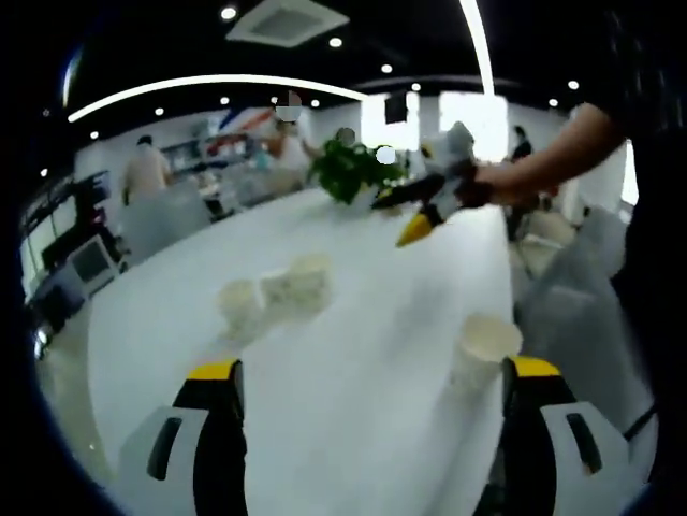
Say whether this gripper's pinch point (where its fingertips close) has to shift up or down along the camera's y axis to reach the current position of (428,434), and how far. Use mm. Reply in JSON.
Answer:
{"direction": "down", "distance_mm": 141}

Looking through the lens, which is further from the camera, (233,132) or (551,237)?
(233,132)

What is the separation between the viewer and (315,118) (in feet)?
16.94

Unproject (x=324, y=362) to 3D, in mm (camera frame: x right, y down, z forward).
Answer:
(-59, 138, 298)

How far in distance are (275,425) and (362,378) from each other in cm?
13.0

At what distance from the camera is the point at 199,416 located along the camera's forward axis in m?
0.19

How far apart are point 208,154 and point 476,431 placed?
5.37 m

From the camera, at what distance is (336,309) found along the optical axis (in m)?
0.40

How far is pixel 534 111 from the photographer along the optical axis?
121.33 inches

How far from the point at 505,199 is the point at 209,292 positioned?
0.62 metres

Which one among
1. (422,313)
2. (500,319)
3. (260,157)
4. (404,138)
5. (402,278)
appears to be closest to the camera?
(500,319)

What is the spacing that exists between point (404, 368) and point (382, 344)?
0.05 m

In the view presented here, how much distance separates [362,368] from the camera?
291 mm

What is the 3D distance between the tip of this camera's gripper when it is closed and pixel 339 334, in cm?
23.5

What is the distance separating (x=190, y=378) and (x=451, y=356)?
0.32 m

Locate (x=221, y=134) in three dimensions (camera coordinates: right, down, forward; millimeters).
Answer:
(-3149, -2801, 3625)

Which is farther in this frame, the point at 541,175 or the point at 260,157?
the point at 260,157

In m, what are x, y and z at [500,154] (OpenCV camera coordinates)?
(2.913, -2.392, 3.942)

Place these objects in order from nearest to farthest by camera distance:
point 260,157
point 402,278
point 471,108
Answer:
point 402,278
point 260,157
point 471,108

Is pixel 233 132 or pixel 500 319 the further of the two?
pixel 233 132

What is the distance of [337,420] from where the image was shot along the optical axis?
220 millimetres

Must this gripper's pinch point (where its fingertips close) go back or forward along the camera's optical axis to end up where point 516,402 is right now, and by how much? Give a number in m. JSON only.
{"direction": "back", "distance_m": 0.064}

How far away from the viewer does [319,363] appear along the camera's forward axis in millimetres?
297

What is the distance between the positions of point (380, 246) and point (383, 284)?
0.18m

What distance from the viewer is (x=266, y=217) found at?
0.94 meters

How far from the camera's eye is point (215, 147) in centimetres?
358.8

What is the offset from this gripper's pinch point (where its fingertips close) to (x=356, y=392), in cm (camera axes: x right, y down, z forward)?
(-1.0, 11.1, 13.1)
